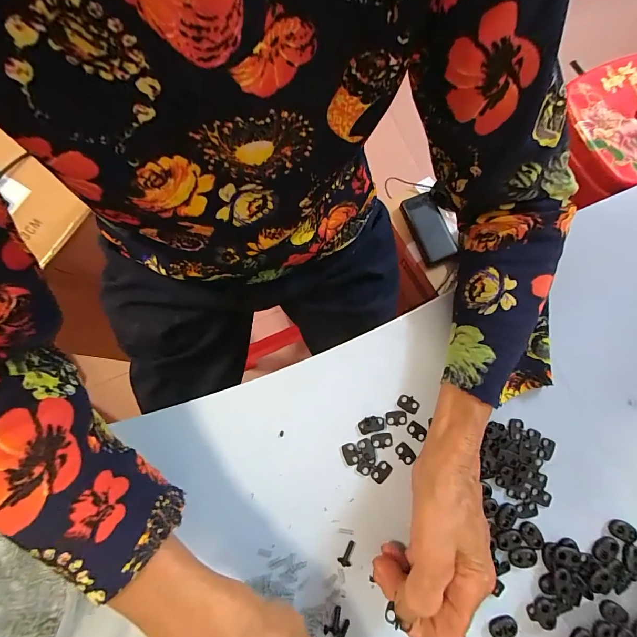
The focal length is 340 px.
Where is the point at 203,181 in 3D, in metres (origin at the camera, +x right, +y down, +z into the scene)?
(-0.092, -0.109, 0.277)

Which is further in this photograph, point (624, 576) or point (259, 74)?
point (624, 576)

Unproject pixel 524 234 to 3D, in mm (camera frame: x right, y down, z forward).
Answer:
(159, -64, 262)

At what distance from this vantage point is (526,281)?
26.2 cm

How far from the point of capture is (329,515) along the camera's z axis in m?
0.290

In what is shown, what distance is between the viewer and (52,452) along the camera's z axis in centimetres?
19.4

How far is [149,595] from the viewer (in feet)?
0.627

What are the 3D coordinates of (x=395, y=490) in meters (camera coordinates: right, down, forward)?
(0.067, 0.149, 0.295)

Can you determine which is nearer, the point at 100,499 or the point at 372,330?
the point at 100,499

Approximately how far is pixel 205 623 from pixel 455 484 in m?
0.171

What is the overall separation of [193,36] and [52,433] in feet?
0.730

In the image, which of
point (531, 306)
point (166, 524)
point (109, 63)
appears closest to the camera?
point (109, 63)

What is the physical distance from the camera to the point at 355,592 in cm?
27.9

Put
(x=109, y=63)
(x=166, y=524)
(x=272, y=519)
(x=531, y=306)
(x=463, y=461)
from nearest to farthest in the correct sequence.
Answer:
(x=109, y=63) → (x=166, y=524) → (x=463, y=461) → (x=531, y=306) → (x=272, y=519)

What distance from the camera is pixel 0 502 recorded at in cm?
18.1

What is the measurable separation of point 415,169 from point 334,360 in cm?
101.9

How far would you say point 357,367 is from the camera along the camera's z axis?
0.315 meters

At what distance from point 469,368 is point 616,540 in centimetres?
19.3

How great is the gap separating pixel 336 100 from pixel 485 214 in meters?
0.148

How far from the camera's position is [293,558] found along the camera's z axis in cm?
28.4

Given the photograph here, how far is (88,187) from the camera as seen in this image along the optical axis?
24.5cm

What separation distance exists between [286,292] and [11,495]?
0.322 m

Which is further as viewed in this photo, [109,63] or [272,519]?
[272,519]
